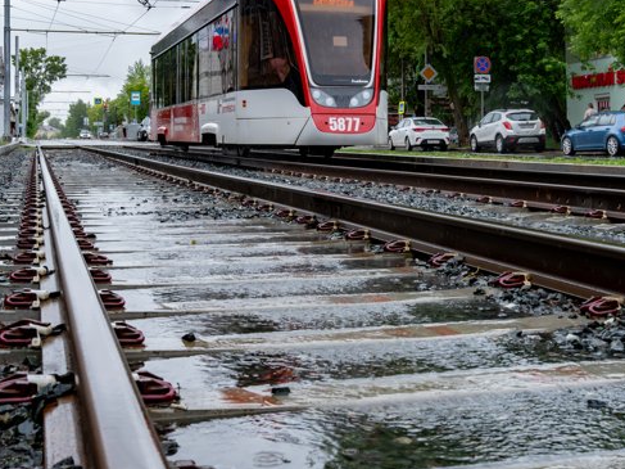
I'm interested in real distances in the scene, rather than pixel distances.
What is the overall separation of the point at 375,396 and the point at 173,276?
298 cm

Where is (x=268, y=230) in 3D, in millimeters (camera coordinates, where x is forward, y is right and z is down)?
(8380, -376, -34)

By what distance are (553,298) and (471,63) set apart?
3931cm

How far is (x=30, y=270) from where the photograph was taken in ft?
18.1

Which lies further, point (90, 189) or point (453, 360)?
point (90, 189)

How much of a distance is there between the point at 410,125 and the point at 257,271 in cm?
3259

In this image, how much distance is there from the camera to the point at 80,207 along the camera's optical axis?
1111cm

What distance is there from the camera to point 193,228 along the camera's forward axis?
28.7 feet

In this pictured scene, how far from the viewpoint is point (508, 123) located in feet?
108

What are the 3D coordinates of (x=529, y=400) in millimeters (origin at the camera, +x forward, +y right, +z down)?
(3016, 681, 520)

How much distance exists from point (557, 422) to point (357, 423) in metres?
0.58

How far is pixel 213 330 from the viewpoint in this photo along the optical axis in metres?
4.18

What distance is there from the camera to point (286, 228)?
8.57 m

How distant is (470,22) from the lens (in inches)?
1599

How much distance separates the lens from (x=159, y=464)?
1.95m

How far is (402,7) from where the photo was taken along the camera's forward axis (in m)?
38.0

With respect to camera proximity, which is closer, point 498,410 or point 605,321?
point 498,410

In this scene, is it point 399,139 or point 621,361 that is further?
point 399,139

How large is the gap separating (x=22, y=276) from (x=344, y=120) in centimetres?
1160

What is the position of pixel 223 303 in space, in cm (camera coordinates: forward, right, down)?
(483, -44, 34)

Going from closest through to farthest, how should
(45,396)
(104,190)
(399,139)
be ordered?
(45,396) → (104,190) → (399,139)

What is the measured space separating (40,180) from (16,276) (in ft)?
35.7

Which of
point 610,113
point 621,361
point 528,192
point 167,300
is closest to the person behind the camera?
point 621,361
